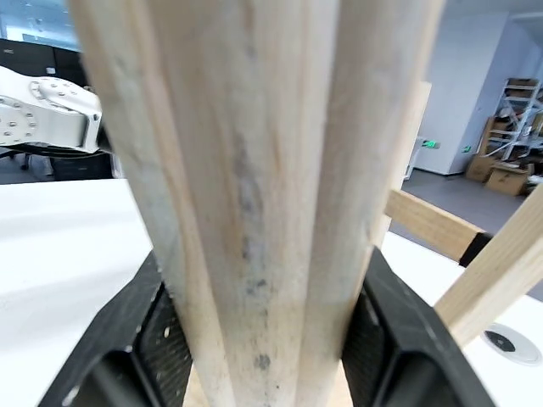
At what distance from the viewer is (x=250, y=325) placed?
0.060 meters

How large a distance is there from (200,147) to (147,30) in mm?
16

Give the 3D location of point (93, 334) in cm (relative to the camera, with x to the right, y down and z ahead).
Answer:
(-3.7, 2.4, 5.5)

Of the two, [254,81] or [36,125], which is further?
[36,125]

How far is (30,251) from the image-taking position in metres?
0.337

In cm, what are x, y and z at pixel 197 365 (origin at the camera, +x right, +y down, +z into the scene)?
(-2.0, 4.1, 7.3)

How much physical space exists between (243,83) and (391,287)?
0.054 meters

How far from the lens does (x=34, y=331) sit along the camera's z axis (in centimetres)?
23.1

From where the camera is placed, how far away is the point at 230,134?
0.133 ft

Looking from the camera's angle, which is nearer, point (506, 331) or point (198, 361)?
point (198, 361)

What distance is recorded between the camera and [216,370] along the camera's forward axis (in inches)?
2.82

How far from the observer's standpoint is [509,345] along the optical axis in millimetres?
275

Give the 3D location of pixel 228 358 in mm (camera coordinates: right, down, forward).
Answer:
(-10, 36, 68)

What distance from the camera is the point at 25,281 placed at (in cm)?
28.7

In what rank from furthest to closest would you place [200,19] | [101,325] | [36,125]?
1. [36,125]
2. [101,325]
3. [200,19]

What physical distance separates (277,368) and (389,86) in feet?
0.223

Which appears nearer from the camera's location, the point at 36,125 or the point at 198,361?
the point at 198,361

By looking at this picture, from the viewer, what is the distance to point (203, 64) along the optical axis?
36mm

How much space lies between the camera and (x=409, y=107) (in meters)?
0.041

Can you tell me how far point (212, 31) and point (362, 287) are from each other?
59 millimetres

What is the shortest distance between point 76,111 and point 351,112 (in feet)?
1.038

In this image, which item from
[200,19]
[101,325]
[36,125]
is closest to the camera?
[200,19]

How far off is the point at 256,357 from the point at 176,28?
0.226ft
